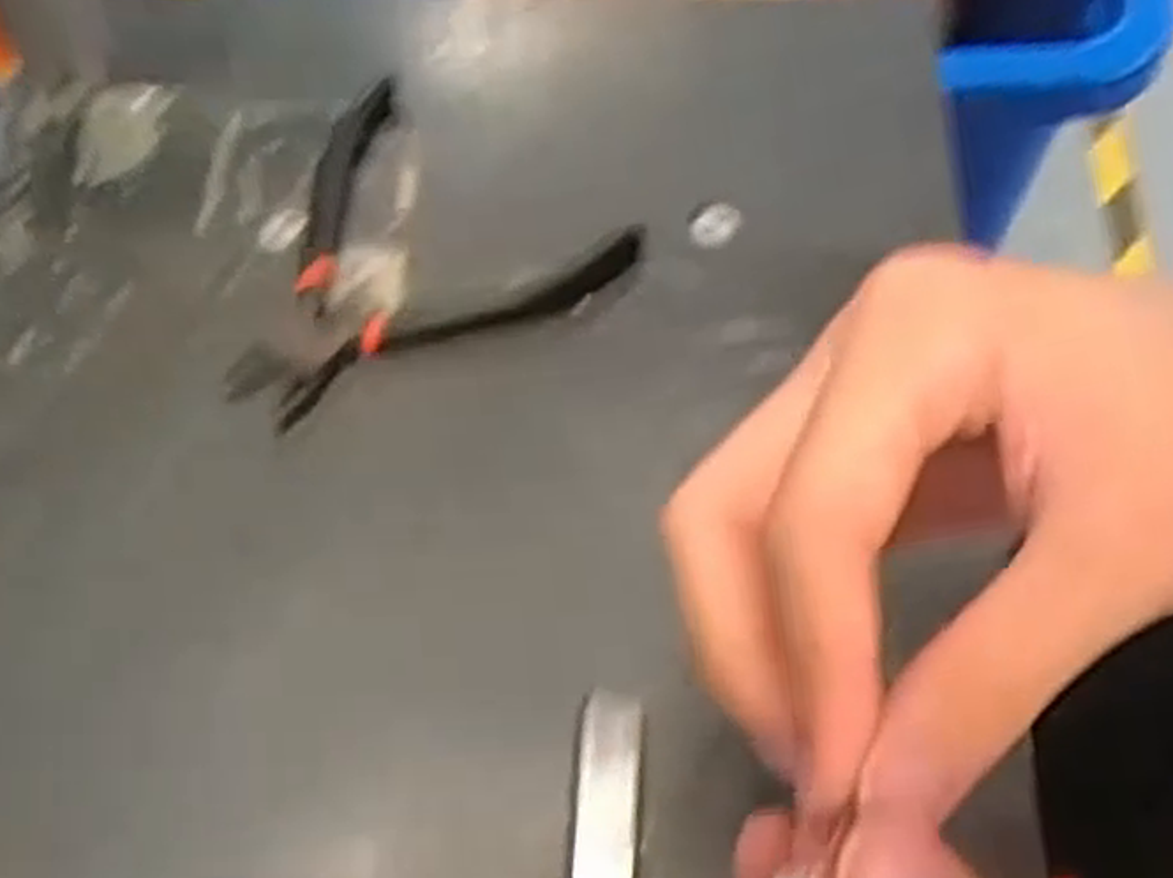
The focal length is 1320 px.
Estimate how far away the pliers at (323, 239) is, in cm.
38.6
